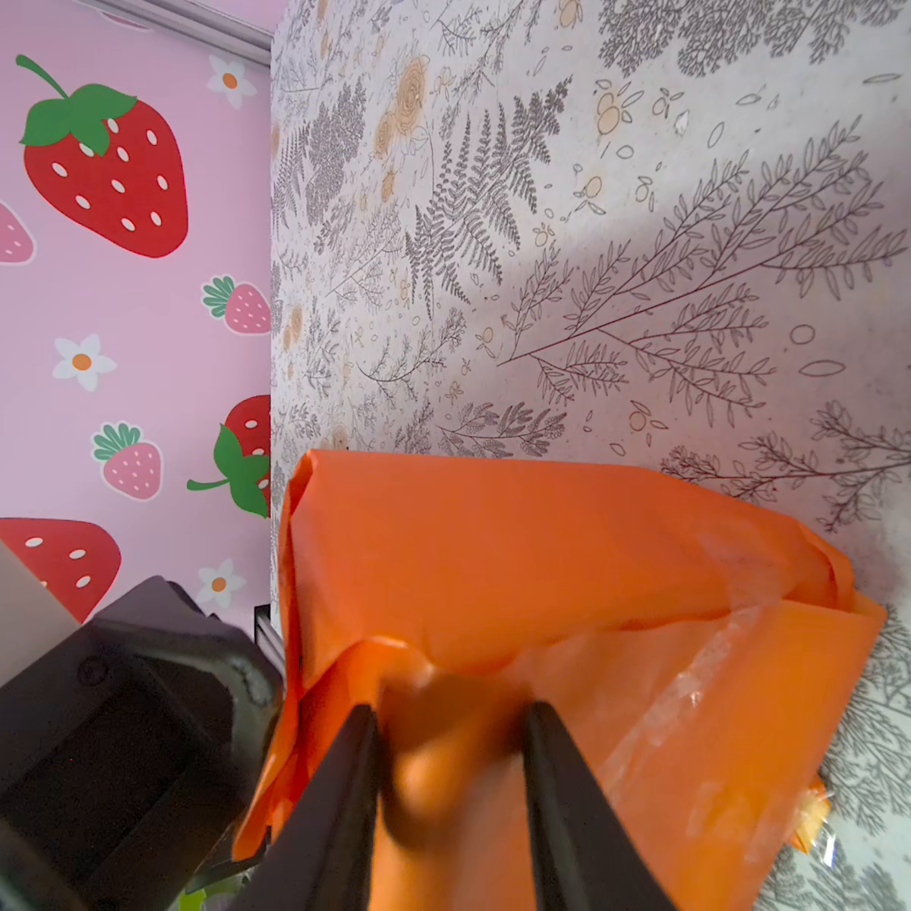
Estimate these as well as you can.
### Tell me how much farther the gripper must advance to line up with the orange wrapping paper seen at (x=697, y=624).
I'd say 0.017 m.

